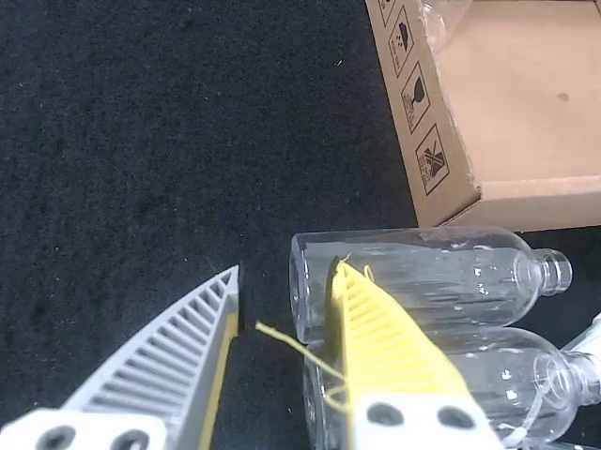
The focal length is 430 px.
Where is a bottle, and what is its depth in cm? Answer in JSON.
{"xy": [457, 277], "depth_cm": 15.9}
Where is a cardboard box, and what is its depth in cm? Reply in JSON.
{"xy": [498, 112], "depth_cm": 23.9}
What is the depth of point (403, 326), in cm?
10.3
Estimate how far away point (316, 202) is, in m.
0.212
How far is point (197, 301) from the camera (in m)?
0.117
